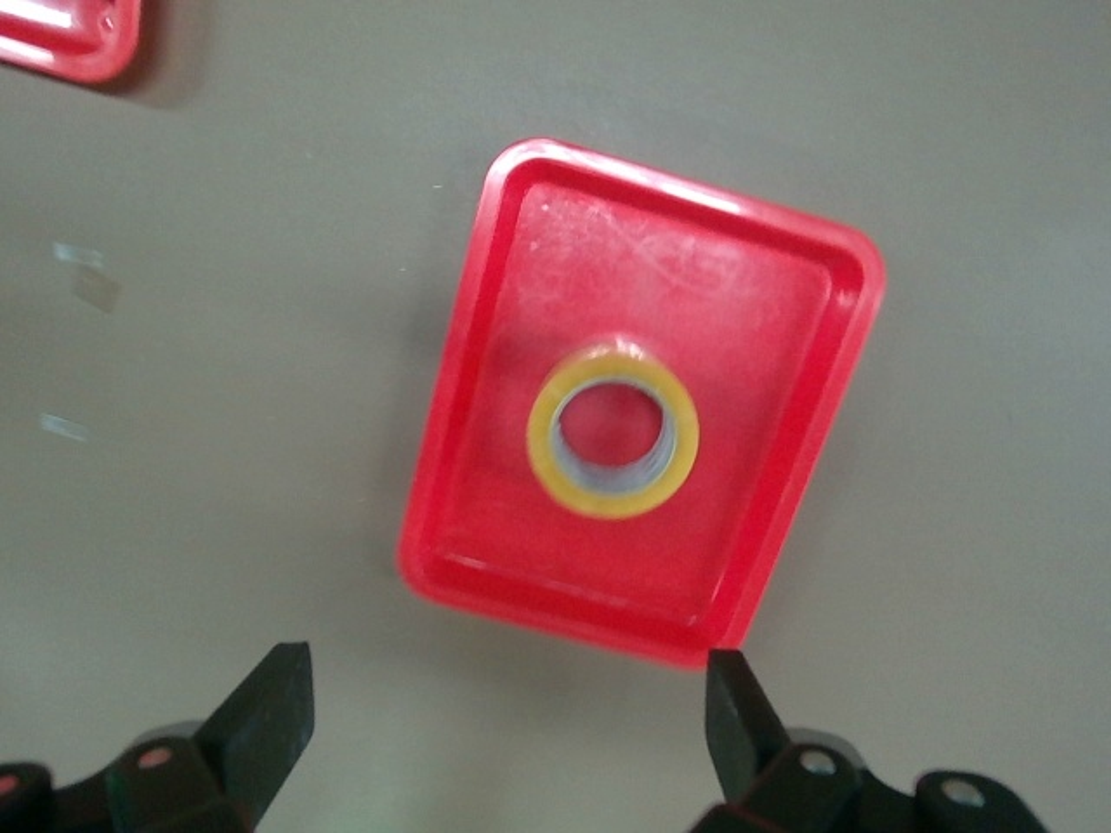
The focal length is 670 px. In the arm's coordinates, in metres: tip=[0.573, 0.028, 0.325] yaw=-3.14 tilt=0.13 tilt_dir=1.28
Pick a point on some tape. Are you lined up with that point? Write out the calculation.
Tape: at (596, 490)
Going straight down, the gripper lands at: (555, 408)
Offset right in the image ≈ 0.027 m
Offset up in the image ≈ -0.059 m
Image right, in the arm's axes = (cos(yaw), sin(yaw)) = (cos(-3.14), sin(-3.14)) = (-1.000, -0.002)
Image up, in the arm's axes = (-sin(yaw), cos(yaw)) = (0.002, -1.000)
Move = offset right × image right + offset up × image up = 0.027 × (-1.000, -0.002) + (-0.059) × (0.002, -1.000) = (-0.027, 0.059) m
New position = tip + move = (0.573, 0.028) + (-0.027, 0.059) = (0.546, 0.087) m
Length of the move = √((-0.027)² + 0.059²) = 0.065 m
Lined up (within 0.02 m)? 0.065 ≥ 0.02, so no
